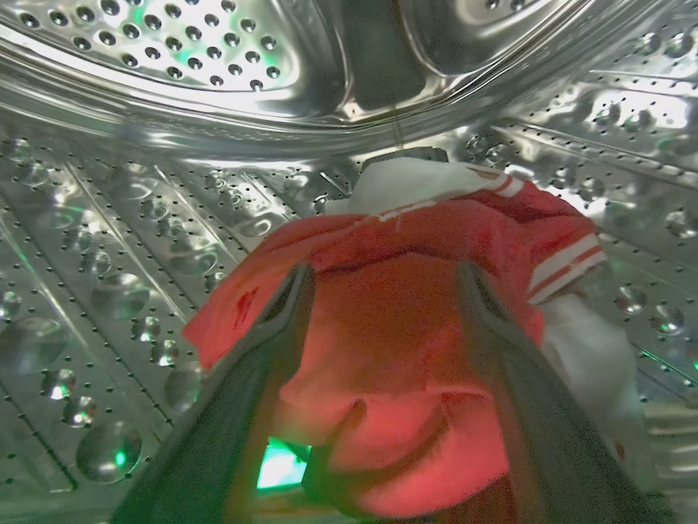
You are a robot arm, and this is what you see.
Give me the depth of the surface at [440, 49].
Approx. 24.9 cm.
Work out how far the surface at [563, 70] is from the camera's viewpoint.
Approx. 23.8 cm.
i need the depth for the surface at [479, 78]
Approx. 26.3 cm.
